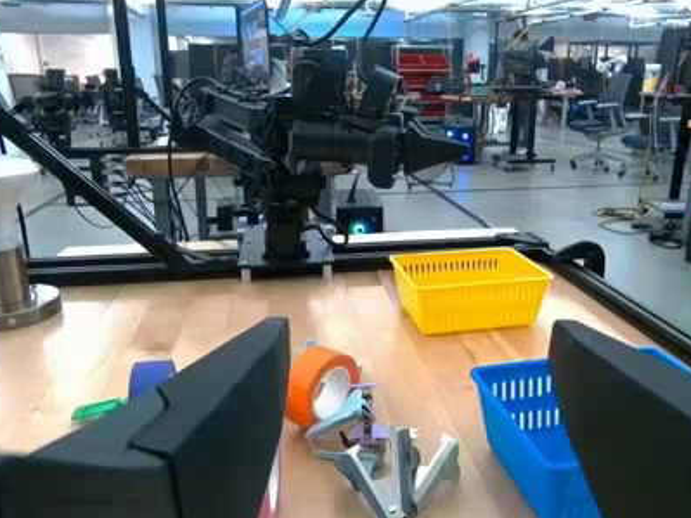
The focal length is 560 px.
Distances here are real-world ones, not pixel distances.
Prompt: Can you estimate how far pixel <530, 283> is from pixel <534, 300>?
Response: 2.3cm

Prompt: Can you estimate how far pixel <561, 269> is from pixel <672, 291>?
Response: 256.8cm

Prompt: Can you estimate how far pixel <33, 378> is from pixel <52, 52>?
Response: 420.4cm

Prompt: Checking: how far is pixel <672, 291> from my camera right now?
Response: 286.5cm

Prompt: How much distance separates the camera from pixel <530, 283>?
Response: 56.7cm

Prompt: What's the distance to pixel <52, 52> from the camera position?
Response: 400.2cm

